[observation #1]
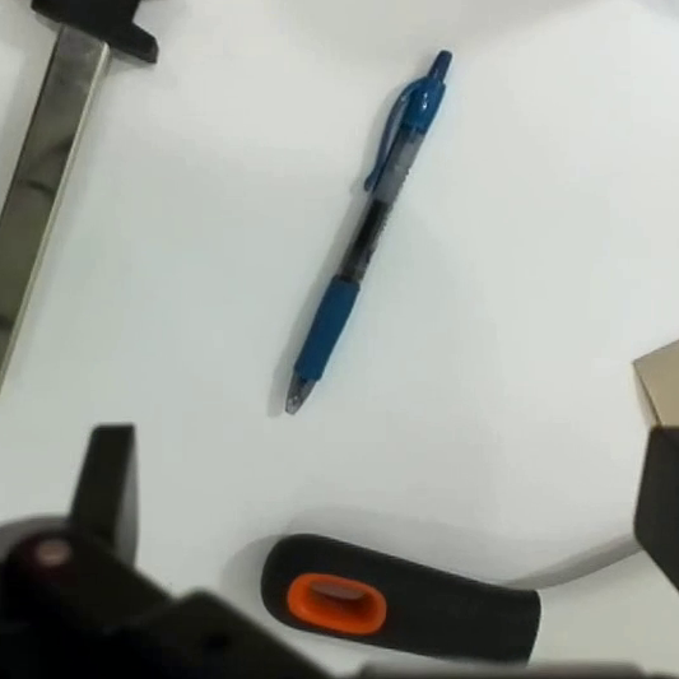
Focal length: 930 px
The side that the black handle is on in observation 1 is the right.
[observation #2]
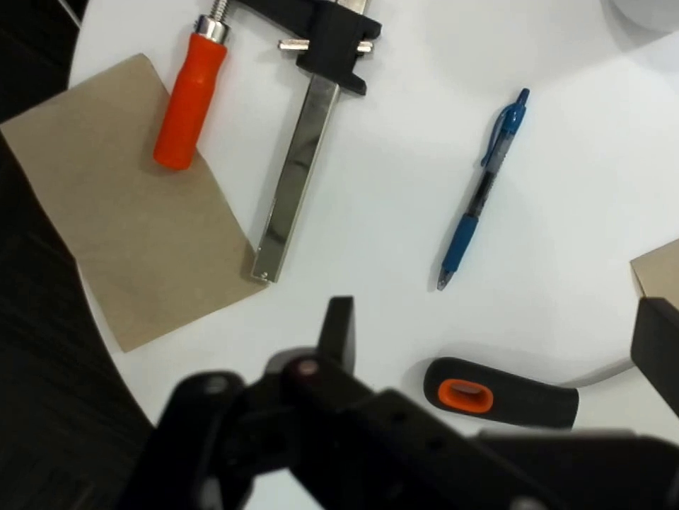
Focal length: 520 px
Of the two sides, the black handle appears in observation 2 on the right.
